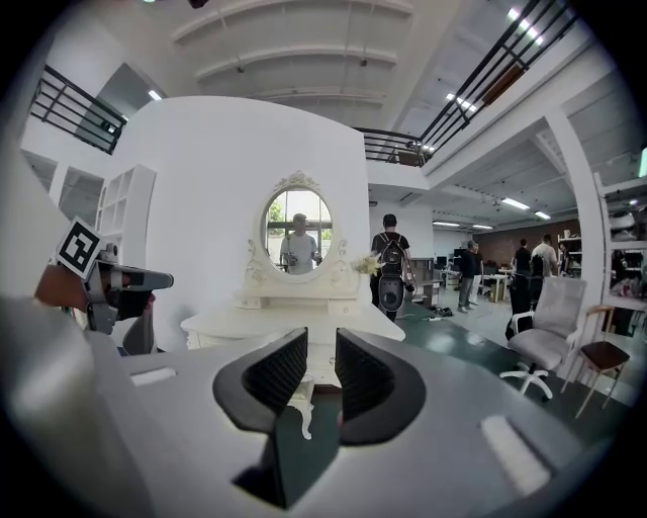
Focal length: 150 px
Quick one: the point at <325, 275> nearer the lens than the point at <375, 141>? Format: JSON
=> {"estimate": true}
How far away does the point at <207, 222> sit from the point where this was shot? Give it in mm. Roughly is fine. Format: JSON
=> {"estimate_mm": 976}
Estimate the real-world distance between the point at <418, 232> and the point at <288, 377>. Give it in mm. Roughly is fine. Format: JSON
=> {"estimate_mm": 4977}
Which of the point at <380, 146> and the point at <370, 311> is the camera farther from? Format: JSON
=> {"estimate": "point at <380, 146>"}
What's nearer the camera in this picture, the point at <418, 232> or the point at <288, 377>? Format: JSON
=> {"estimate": "point at <288, 377>"}
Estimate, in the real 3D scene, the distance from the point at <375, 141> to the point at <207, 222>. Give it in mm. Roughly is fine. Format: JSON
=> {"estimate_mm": 3713}
